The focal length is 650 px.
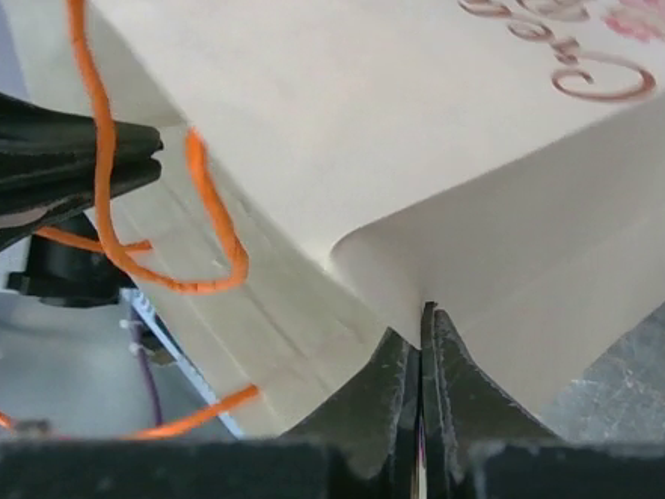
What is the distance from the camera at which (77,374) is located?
66.4cm

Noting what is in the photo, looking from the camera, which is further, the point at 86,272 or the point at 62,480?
the point at 86,272

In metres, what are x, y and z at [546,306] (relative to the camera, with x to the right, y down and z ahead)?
(0.056, 0.015, 0.165)

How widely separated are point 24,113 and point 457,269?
12.2cm

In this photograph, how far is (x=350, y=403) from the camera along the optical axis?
0.091 m

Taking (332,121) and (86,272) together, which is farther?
(86,272)

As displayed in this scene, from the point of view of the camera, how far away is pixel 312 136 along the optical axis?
12.7 cm

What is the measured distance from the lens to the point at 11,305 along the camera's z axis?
0.755m

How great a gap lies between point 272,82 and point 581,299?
10.4 cm

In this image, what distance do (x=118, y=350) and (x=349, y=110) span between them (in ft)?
1.783

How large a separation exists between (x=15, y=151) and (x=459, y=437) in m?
0.126

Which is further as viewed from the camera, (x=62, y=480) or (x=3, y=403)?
(x=3, y=403)

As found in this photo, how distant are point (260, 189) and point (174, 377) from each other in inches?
19.05

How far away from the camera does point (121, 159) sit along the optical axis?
0.178 meters

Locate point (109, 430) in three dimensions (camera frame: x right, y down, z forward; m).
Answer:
(-0.198, 0.164, 0.623)

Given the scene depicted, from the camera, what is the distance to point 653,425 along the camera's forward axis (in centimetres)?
32.4

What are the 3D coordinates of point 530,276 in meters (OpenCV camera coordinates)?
(0.048, 0.007, 0.153)

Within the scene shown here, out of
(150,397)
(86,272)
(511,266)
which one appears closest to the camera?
(511,266)

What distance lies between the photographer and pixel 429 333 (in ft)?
0.406

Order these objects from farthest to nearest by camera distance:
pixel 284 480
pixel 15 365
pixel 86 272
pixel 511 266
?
pixel 15 365 → pixel 86 272 → pixel 511 266 → pixel 284 480

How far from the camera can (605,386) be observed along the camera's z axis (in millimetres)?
342

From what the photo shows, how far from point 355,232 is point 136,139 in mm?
92

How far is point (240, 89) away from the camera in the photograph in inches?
5.37
